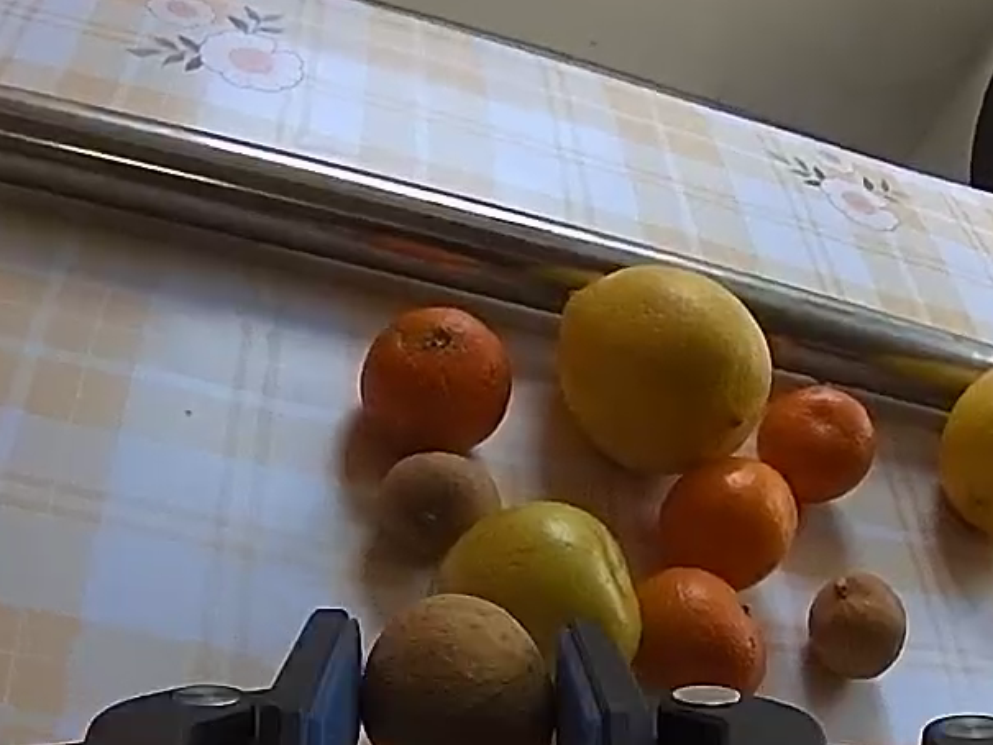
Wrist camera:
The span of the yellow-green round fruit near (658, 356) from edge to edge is 0.057 metres.
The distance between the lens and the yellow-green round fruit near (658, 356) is 0.319 metres.
